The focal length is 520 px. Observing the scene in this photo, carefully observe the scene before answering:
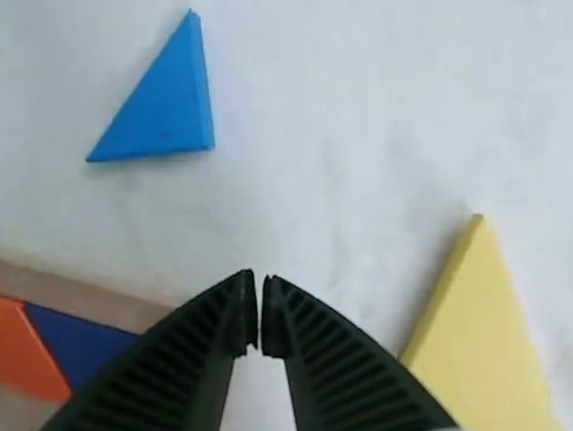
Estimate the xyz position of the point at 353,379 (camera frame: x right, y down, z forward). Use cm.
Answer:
(1.2, 3.0, 9.7)

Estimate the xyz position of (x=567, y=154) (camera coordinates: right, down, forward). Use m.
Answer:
(0.072, -0.016, 0.134)

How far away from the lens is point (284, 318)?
114 millimetres

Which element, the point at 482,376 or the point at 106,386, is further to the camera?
the point at 482,376

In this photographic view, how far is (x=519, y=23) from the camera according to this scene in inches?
5.27

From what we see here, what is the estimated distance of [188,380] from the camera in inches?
3.78

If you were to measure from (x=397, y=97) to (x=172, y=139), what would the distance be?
0.202 feet

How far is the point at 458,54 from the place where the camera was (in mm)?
136

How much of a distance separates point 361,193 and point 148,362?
72 mm

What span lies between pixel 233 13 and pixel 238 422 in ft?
0.37

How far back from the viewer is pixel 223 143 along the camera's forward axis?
14.6cm

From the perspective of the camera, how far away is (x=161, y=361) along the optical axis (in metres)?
0.10

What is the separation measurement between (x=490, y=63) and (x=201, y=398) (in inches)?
4.20

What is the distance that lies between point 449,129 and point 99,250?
10.3cm

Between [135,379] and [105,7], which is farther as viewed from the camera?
[105,7]

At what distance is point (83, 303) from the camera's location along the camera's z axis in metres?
0.15

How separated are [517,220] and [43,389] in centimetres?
14.0

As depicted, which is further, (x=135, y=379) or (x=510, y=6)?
(x=510, y=6)

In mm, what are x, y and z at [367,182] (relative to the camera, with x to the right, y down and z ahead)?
(22, -9, 141)

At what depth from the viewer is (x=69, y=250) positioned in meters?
0.15

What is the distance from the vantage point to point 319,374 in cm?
9.9
